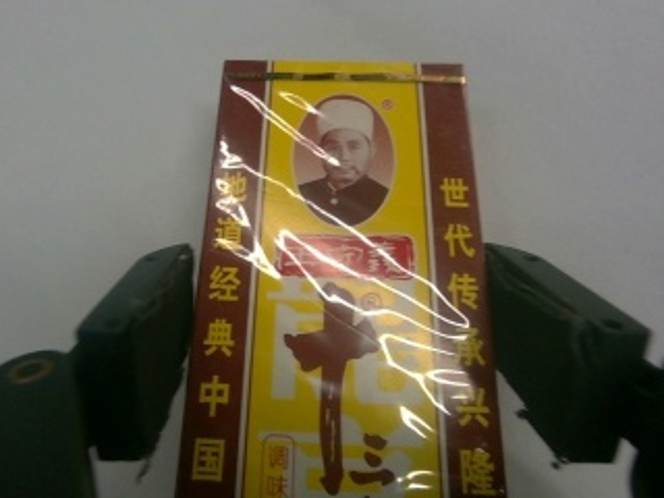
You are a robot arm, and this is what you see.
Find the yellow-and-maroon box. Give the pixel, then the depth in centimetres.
(339, 301), 7.9 cm
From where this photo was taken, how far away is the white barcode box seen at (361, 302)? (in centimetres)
Not in the image
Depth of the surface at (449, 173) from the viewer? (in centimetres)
Approx. 8.8 cm
